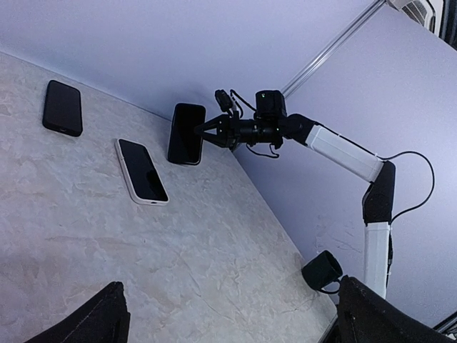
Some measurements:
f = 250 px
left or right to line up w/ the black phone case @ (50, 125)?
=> left
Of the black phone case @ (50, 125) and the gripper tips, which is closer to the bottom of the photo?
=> the gripper tips
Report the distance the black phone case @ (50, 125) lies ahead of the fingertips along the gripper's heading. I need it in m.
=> about 0.268 m
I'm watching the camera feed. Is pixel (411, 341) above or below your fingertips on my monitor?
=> below
